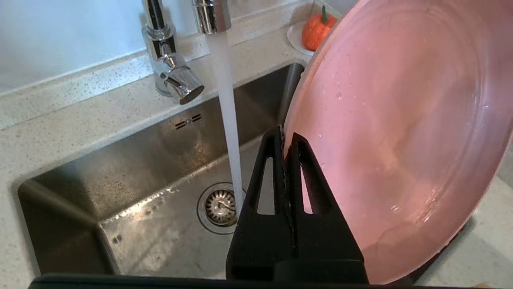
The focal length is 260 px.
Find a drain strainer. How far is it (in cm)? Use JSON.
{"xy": [216, 202], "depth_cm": 60.9}
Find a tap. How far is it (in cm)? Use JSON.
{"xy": [177, 80], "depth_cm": 36.6}
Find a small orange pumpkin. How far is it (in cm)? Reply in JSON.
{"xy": [321, 22], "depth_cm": 50.7}
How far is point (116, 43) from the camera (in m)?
0.402
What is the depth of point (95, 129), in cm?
40.4
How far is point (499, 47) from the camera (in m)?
0.170
